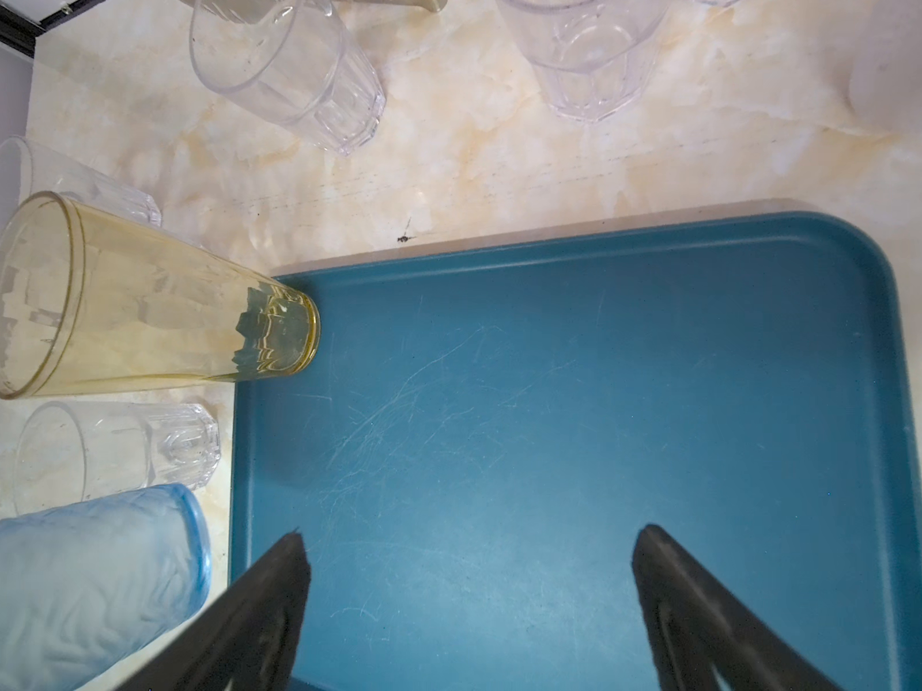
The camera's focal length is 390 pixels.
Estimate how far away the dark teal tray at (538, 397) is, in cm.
22.5
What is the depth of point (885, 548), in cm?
16.6
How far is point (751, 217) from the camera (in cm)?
18.9
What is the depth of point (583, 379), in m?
0.215
